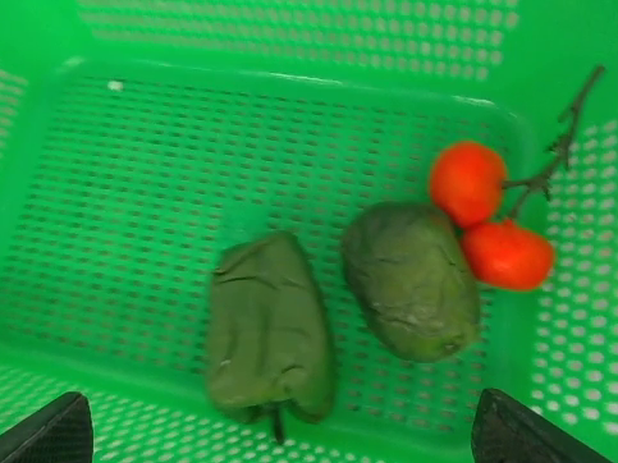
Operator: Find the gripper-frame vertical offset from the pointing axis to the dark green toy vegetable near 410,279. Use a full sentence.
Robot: The up/down move of the end effector in its own frame that lines it up with the dark green toy vegetable near 410,279 is 3.6 cm down.
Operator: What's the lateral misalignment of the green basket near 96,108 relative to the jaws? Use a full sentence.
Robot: The side offset from the fingertips to the green basket near 96,108 works out to 11.6 cm left.
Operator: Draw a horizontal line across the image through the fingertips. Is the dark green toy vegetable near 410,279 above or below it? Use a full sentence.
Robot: In the image, the dark green toy vegetable near 410,279 is above the fingertips.
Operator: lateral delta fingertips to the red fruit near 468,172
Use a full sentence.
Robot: The arm's lateral step to align the jaws with the red fruit near 468,172 is 9.0 cm right.
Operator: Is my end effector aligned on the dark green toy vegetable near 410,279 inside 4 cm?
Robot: Nope
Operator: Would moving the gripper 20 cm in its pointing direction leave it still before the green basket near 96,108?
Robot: Yep
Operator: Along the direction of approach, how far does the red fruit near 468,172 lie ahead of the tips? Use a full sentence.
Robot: In the gripper's forward direction, the gap from the tips to the red fruit near 468,172 measures 15.8 cm.
